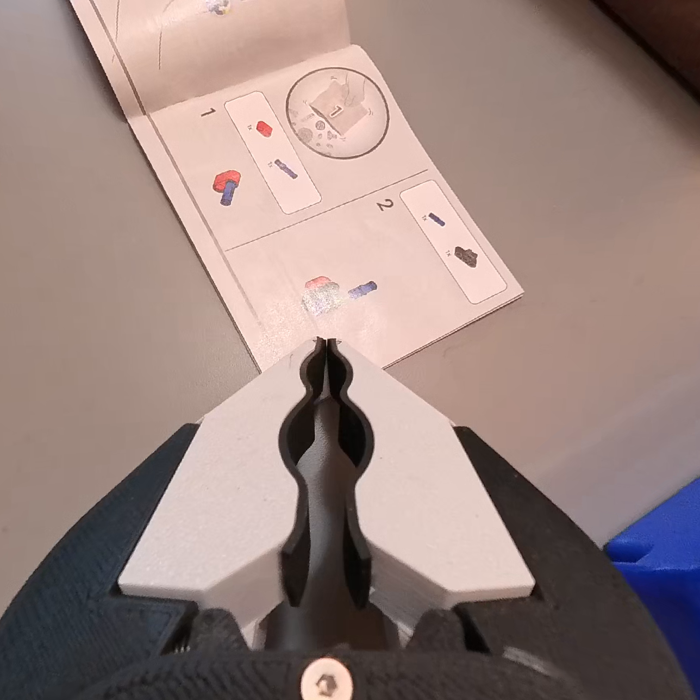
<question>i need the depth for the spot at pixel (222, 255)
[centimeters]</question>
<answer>16.3 cm</answer>
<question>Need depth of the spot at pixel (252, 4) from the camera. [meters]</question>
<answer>0.184 m</answer>
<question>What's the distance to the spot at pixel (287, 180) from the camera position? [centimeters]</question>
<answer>17.8 cm</answer>
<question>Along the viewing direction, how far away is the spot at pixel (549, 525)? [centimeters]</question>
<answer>7.3 cm</answer>
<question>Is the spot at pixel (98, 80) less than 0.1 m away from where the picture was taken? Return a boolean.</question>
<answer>False</answer>
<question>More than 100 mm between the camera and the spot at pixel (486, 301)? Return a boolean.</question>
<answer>True</answer>
